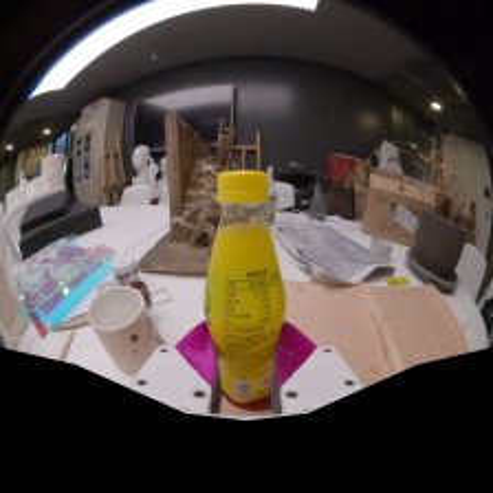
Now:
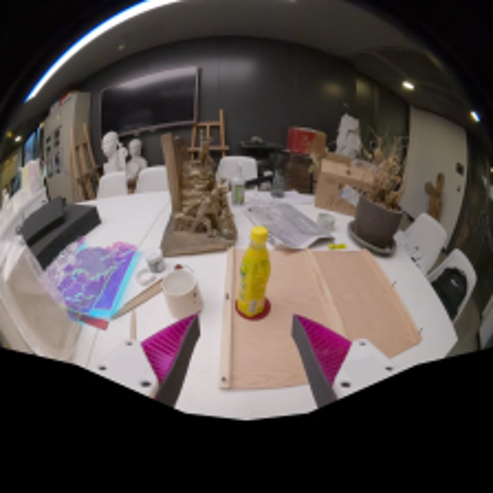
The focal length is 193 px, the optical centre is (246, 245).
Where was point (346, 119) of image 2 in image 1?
[386, 146]
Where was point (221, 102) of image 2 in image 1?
[258, 126]
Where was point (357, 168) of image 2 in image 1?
[409, 185]
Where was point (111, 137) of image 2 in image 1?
[141, 151]
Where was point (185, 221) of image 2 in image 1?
[185, 228]
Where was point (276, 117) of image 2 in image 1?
[315, 144]
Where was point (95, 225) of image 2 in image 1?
[95, 227]
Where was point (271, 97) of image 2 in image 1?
[310, 122]
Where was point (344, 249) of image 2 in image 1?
[406, 285]
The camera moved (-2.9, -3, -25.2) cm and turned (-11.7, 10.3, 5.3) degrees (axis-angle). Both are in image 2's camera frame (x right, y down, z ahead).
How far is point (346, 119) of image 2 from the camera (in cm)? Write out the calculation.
Same point in image 1: (386, 146)
Lens distortion: too large to triangulate
Depth: about 176.1 cm
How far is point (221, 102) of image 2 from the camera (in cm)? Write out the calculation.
Same point in image 1: (258, 126)
Lens distortion: too large to triangulate
Depth: about 194.3 cm
